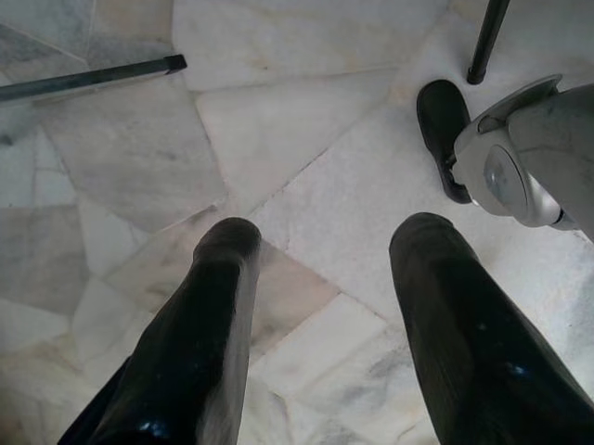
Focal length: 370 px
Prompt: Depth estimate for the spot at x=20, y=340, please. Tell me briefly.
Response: Somewhere near 92.5 cm.

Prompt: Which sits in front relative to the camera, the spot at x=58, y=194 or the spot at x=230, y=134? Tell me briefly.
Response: The closer one is the spot at x=230, y=134.

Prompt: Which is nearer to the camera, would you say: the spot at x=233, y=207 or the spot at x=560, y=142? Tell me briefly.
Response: The spot at x=560, y=142.

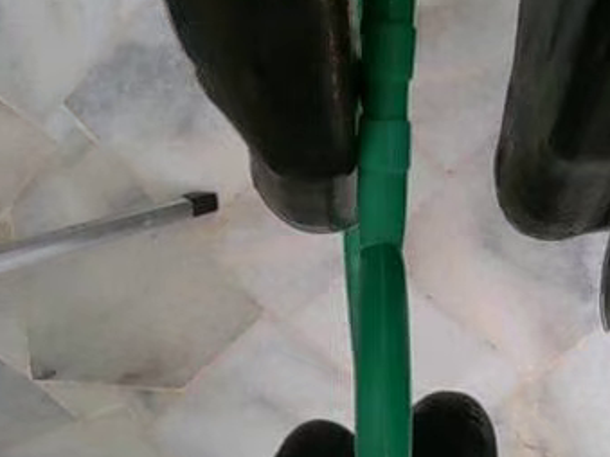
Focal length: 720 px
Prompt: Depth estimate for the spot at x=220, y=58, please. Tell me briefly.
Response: Somewhere near 7.1 cm.

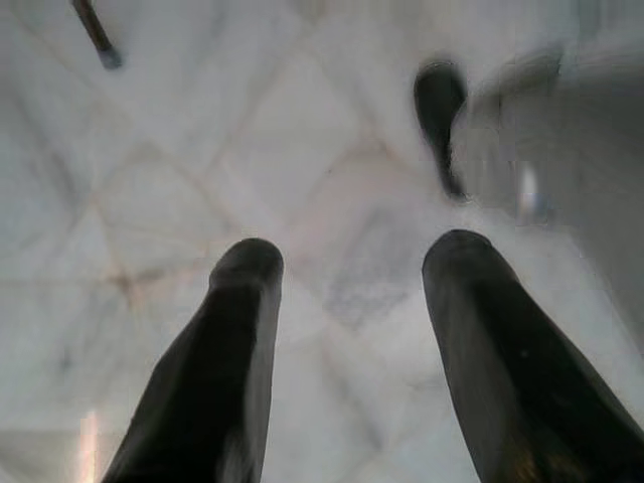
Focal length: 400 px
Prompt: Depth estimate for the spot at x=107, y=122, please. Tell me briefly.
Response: Somewhere near 56.7 cm.

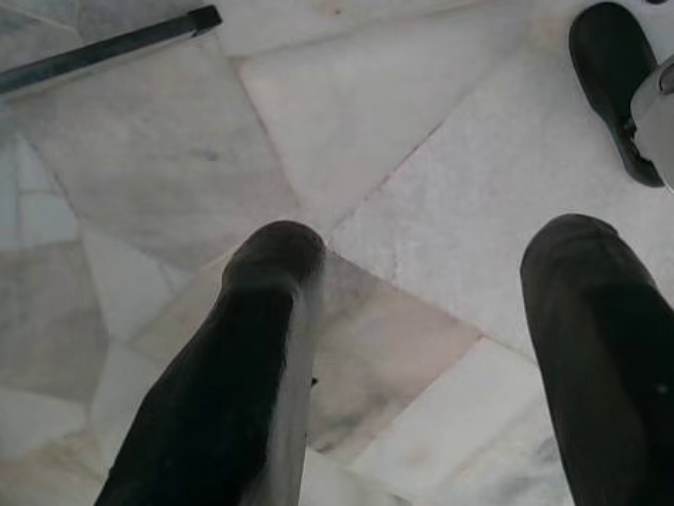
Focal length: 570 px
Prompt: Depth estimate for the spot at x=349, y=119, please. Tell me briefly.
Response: Somewhere near 61.9 cm.

